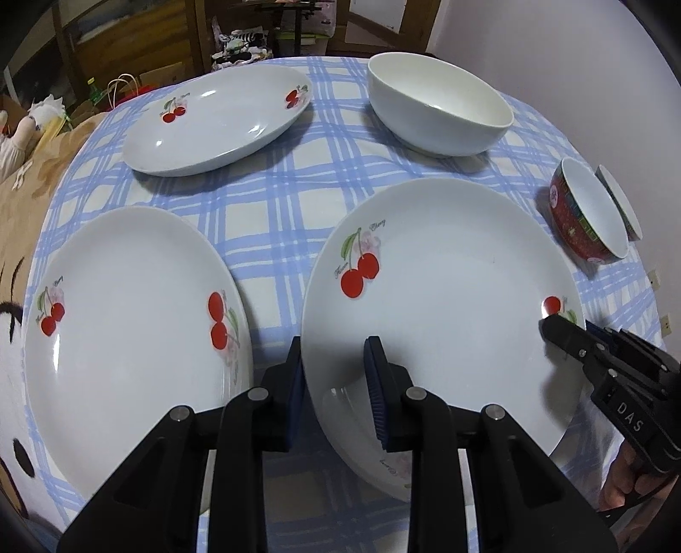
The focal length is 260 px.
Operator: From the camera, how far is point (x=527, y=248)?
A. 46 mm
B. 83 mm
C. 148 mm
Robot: C. 148 mm
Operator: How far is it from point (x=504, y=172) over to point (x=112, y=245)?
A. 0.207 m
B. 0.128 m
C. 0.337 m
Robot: C. 0.337 m
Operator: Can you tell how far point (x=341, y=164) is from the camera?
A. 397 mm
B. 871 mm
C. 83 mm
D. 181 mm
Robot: D. 181 mm
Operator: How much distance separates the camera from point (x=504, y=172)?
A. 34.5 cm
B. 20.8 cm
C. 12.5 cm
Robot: B. 20.8 cm
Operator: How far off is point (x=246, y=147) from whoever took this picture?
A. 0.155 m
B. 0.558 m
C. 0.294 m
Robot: A. 0.155 m
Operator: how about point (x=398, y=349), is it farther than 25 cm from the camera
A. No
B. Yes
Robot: A. No
